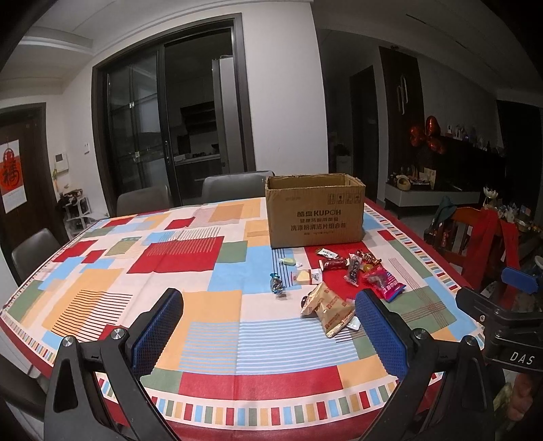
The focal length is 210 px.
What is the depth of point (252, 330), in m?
0.298
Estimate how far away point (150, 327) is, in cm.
7.3
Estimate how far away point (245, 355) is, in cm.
25.6
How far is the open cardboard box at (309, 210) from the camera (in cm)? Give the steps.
True size ≈ 23.1 cm
Endpoints: (266, 213), (364, 207)
Size in pixels = √((364 - 266)² + (213 - 207)²) = 98 px
Distance from the camera = focal length · true size / size in pixels = 210 · 23.1 / 98 = 49.5 cm
